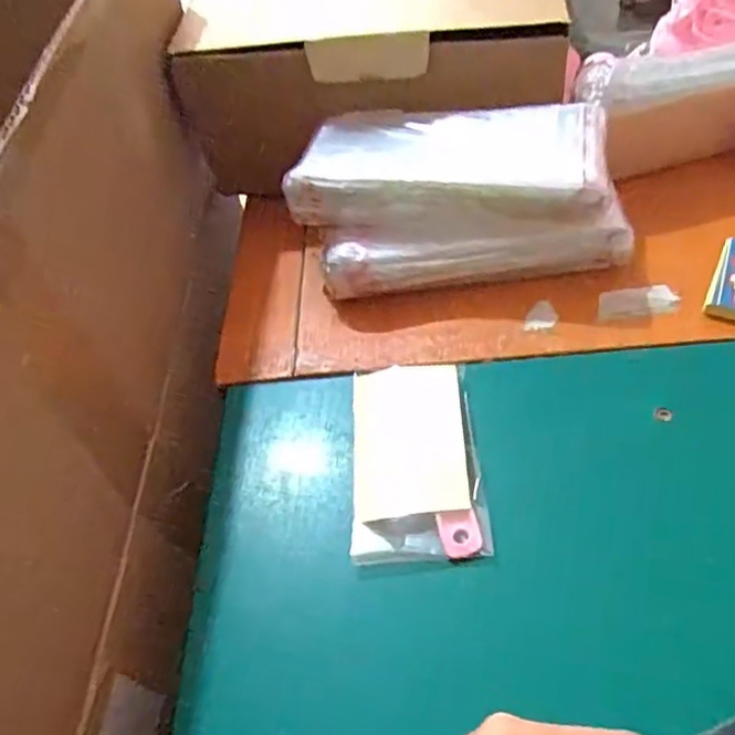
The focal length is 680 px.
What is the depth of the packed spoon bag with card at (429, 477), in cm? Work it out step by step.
Edge pixels: (420, 366), (420, 561)
Physical span ~ 10.7 cm
Span in the image = 561 - 366 = 195 px
Distance = focal length * physical span / span in the image = 680 * 10.7 / 195 = 37.3 cm
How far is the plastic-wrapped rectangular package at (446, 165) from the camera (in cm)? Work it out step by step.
Edge pixels: (282, 178), (606, 165)
Physical span ~ 20.2 cm
Span in the image = sqrt((606 - 282)**2 + (178 - 165)**2) = 324 px
Distance = focal length * physical span / span in the image = 680 * 20.2 / 324 = 42.4 cm
